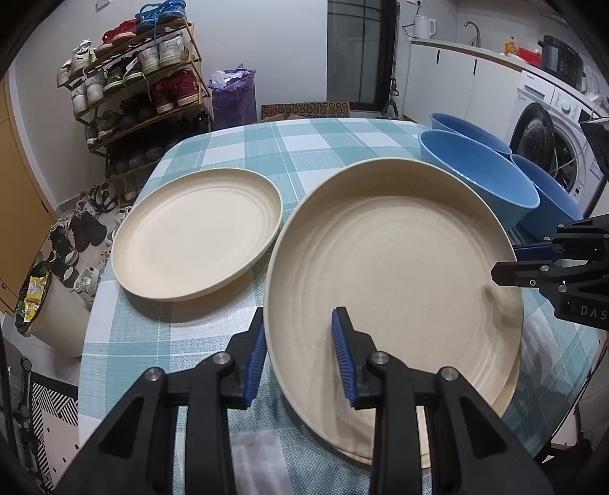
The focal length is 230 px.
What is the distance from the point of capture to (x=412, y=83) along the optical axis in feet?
4.83

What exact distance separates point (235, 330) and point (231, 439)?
85 millimetres

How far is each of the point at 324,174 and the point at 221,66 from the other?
1.07 metres

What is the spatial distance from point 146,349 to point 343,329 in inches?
6.48

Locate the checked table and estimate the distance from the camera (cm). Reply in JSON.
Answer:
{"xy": [304, 149], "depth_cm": 37.6}

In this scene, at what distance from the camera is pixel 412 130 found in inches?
19.01

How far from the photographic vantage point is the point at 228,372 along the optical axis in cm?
7.1

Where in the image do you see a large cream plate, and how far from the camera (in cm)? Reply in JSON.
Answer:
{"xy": [396, 274], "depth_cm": 14.5}

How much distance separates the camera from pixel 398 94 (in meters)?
1.58

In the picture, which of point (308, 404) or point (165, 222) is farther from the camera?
point (165, 222)

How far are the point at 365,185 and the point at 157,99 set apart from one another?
3.508ft

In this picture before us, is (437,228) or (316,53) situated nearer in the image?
(437,228)

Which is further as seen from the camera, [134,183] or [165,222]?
[134,183]

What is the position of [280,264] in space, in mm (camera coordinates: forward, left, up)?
(125, 12, -6)

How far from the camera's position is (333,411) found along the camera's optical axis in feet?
0.34

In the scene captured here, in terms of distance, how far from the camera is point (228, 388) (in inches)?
2.58

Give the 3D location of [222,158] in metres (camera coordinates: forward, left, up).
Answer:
(0.364, 0.138, 0.162)

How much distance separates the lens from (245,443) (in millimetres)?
112

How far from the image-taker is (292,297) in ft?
0.42

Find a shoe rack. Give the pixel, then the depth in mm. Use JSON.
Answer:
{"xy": [140, 83], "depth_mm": 671}
